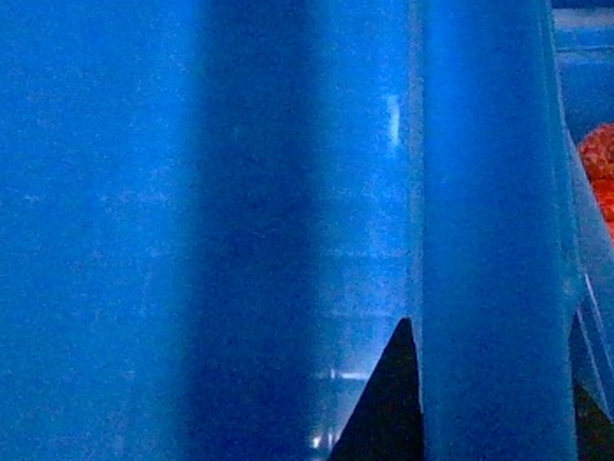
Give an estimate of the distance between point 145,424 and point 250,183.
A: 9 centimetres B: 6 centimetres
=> A
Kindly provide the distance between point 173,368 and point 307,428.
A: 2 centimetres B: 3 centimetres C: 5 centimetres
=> C
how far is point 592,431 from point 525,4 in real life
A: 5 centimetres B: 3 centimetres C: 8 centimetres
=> A
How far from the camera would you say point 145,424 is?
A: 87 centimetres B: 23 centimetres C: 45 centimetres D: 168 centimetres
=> B
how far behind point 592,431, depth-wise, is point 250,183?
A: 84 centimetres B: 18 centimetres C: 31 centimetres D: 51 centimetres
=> B
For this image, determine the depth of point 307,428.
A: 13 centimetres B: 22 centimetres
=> B
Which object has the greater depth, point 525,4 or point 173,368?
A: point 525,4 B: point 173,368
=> B
